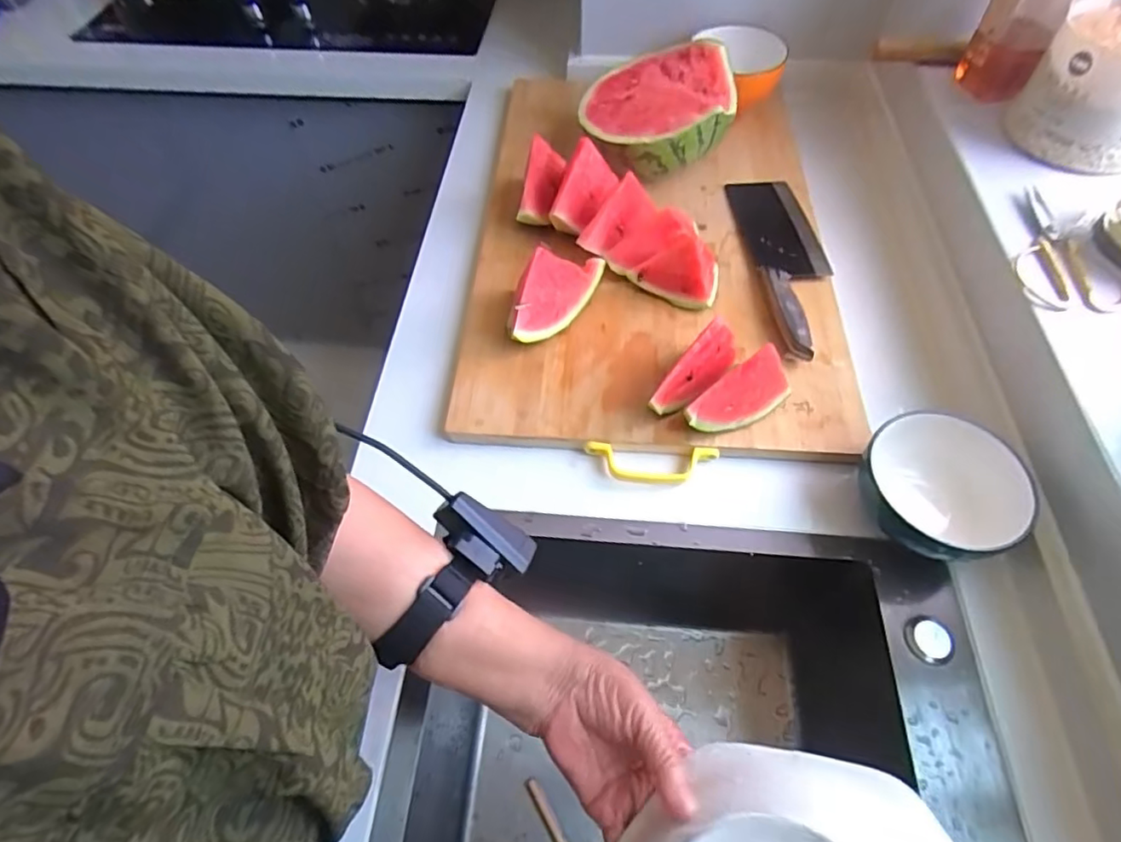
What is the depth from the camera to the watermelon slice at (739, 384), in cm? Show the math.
Edges: (689, 426), (780, 358)
Physical size across the view ≈ 10.2 cm
Size in pixels = √((780 - 689)² + (426 - 358)²) = 114 px
Focal length ≈ 590 px
Distance from the camera = focal length × physical size / size in pixels = 590 × 10.2 / 114 = 52.8 cm
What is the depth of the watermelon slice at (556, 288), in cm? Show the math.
Edges: (510, 336), (604, 262)
Physical size across the view ≈ 12.4 cm
Size in pixels = √((604 - 510)² + (336 - 262)²) = 120 px
Distance from the camera = focal length × physical size / size in pixels = 590 × 12.4 / 120 = 61.0 cm
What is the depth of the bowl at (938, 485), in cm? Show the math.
Edges: (862, 485), (1035, 485)
Physical size across the view ≈ 14.8 cm
Size in pixels = 1035 - 862 = 173 px
Distance from the camera = focal length × physical size / size in pixels = 590 × 14.8 / 173 = 50.5 cm
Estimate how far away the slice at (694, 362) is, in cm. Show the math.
Edges: (730, 330), (657, 414)
Physical size across the view ≈ 10.2 cm
Size in pixels = √((730 - 657)² + (414 - 330)²) = 111 px
Distance from the camera = focal length × physical size / size in pixels = 590 × 10.2 / 111 = 54.2 cm
